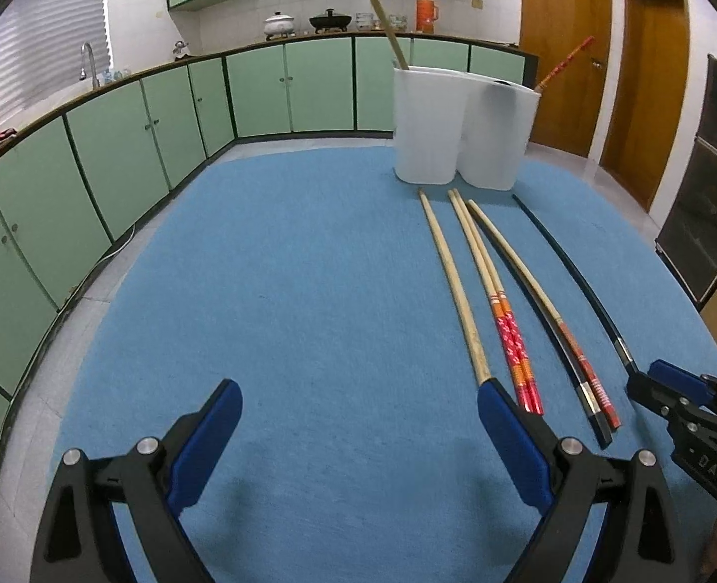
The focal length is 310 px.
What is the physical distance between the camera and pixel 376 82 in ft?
5.556

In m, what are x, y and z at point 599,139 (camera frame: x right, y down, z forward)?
(2.235, -1.439, 1.941)

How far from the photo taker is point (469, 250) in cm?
23.0

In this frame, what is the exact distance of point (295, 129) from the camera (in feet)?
6.589

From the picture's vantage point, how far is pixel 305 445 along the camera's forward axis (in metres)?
0.130

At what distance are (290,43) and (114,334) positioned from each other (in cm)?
217.8

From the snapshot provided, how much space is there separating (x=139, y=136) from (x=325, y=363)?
5.396 ft

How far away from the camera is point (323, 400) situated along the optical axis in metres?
0.147

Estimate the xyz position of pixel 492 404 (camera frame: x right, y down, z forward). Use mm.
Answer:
(48, 40, 96)

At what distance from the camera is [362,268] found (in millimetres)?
216

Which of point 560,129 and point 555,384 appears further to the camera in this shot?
point 560,129

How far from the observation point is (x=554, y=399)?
0.453ft

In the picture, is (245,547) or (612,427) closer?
(245,547)

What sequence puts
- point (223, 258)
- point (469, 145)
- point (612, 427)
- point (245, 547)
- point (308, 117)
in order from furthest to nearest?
point (308, 117) → point (469, 145) → point (223, 258) → point (612, 427) → point (245, 547)

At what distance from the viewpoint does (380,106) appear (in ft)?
5.952

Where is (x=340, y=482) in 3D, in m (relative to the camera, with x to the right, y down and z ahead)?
(-0.008, 0.084, 0.117)

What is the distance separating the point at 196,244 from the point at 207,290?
2.77 inches

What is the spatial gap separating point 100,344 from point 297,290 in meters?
0.162

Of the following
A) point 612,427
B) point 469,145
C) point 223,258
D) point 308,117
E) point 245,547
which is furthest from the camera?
point 308,117

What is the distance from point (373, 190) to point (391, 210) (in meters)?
0.044

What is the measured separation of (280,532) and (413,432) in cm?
7.8

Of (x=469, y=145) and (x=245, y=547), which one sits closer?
(x=245, y=547)

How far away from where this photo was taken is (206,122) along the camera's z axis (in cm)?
165.1
